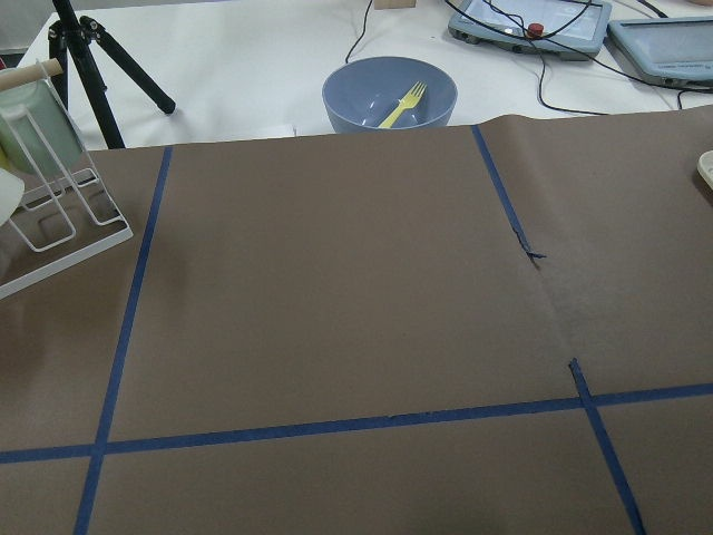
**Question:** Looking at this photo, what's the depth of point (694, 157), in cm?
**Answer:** ~63.7 centimeters

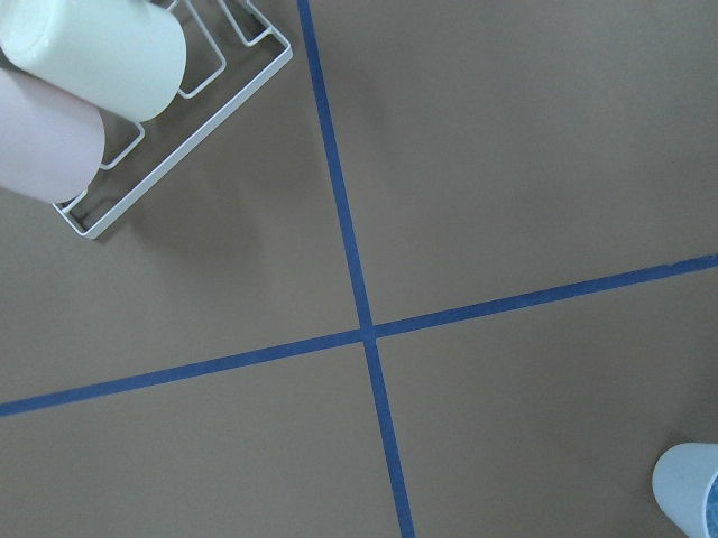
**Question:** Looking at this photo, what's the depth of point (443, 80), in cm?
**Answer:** ~42.6 centimeters

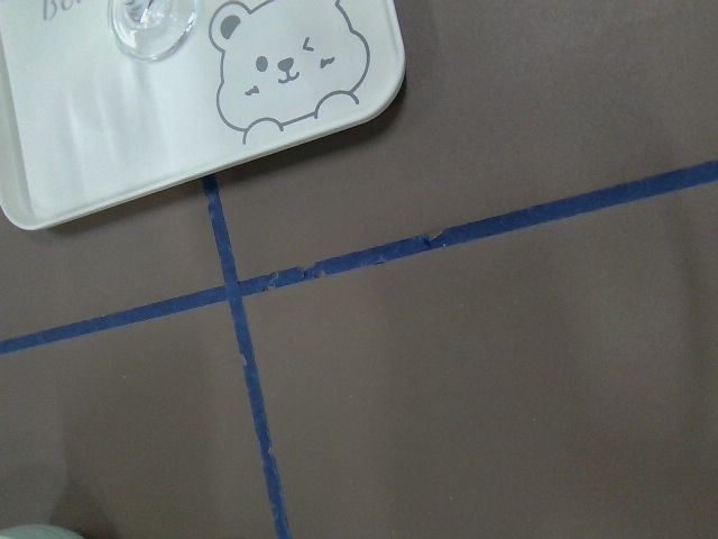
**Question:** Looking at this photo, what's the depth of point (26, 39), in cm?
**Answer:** ~38.2 centimeters

